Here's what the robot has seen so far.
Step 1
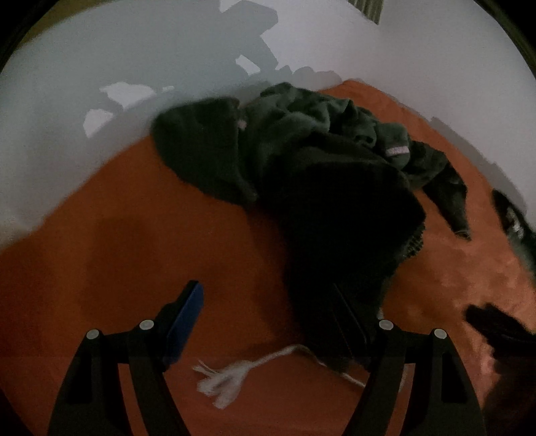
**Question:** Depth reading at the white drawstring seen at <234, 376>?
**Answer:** 6.0 inches

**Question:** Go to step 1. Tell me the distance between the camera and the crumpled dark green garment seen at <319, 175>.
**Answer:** 7.8 inches

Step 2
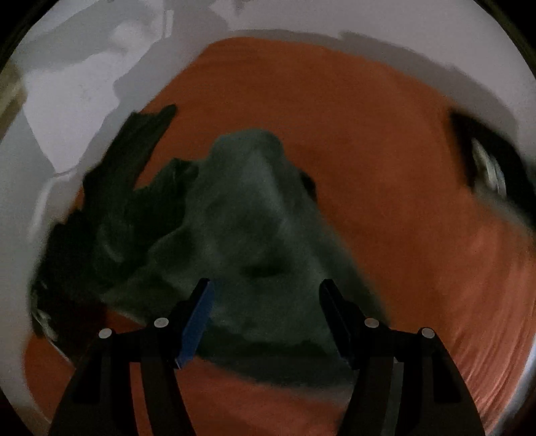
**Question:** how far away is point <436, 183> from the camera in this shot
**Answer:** 10.3 inches

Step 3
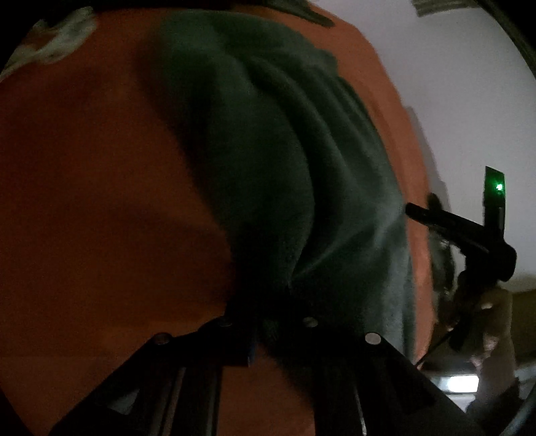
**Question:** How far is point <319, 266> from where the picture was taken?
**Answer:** 5.3 inches

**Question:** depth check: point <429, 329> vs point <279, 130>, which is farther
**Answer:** point <429, 329>

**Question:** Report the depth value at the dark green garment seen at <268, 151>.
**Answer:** 4.5 inches

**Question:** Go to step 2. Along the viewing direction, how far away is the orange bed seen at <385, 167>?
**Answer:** 11.1 inches

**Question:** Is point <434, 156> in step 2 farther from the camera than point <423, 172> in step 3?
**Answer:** no

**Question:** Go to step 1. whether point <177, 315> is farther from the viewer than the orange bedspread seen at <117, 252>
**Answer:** no

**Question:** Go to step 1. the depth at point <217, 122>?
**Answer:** 10.9 inches

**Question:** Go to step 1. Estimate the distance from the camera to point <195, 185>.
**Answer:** 11.2 inches

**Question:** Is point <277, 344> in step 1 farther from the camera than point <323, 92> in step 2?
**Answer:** no

